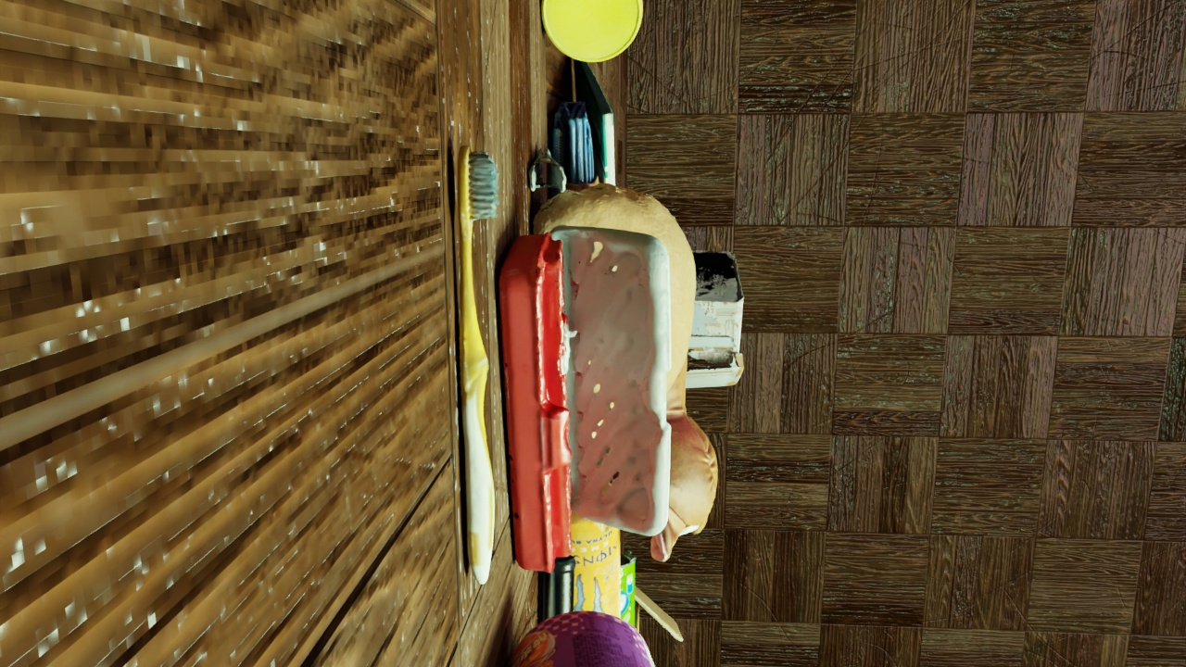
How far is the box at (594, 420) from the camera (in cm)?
50.6
